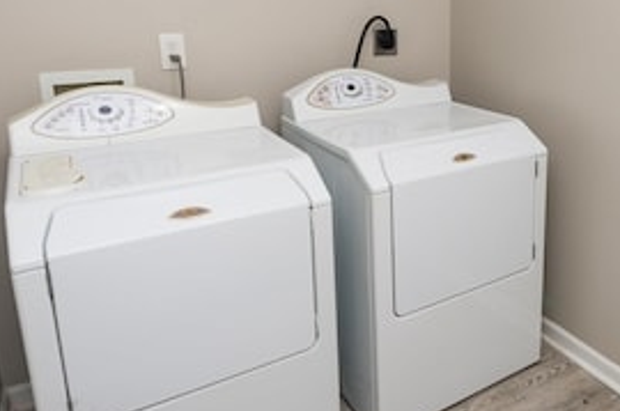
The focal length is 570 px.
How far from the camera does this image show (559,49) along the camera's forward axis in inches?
70.1

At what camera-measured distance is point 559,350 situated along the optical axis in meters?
2.11

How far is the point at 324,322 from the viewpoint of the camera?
1.63m

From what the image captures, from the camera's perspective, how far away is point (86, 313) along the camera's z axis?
54.9 inches

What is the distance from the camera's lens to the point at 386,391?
1.78 meters

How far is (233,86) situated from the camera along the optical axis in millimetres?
2109

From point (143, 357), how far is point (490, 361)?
1.09 meters

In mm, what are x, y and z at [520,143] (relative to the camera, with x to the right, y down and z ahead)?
(690, -199, 1736)

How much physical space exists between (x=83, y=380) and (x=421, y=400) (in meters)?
0.94

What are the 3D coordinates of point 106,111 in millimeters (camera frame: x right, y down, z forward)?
(-545, -287, 1797)

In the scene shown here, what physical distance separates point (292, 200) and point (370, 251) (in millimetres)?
276

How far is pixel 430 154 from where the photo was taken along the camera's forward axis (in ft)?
5.38

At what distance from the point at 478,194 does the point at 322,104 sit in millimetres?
648

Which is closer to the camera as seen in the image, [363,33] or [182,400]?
[182,400]

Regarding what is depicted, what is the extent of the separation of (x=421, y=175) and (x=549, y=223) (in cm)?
75

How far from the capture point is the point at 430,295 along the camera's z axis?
172 cm

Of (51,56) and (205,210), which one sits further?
(51,56)

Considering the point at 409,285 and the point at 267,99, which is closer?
the point at 409,285

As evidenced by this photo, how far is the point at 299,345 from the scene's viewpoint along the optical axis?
1621 millimetres

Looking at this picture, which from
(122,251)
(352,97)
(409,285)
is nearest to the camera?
(122,251)

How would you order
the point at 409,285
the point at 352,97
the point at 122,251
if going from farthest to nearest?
the point at 352,97
the point at 409,285
the point at 122,251

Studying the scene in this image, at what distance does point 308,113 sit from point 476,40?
80 centimetres

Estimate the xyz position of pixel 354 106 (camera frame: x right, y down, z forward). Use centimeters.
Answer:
(18, -36, 203)
